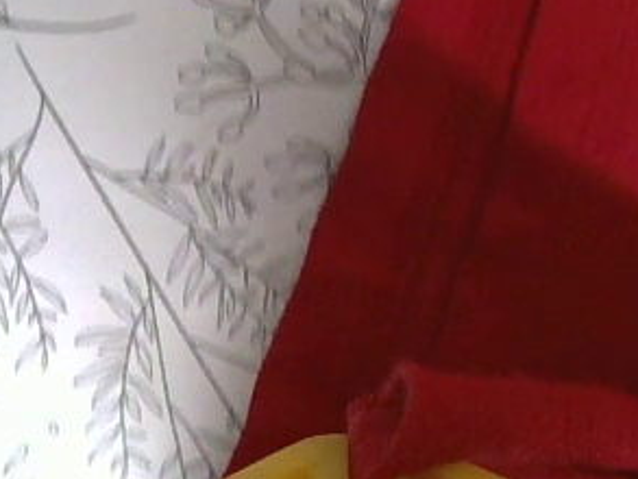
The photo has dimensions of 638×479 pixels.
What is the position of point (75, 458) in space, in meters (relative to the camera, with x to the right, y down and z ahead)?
(-0.047, 0.042, 0.169)

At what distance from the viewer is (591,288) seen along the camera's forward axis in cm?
17.5

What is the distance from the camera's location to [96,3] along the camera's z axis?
0.512 feet

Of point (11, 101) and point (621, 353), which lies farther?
point (621, 353)

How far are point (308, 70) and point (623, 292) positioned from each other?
0.080 m

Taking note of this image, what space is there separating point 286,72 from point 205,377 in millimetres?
62

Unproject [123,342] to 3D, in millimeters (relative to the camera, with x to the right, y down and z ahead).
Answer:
(-38, 20, 167)

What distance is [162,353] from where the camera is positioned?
0.168 meters

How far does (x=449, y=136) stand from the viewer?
16.5 cm

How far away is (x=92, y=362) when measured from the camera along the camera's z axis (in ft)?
0.547

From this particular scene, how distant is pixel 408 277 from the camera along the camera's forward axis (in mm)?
168

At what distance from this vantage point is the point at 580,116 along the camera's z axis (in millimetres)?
169

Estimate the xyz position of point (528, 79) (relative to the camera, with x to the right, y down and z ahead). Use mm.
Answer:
(42, -32, 166)

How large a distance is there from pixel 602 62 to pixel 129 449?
121 mm

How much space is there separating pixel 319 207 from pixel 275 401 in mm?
39

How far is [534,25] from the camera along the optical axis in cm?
16.5

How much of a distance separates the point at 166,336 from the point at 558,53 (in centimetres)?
9.6

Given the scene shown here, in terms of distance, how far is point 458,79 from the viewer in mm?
164
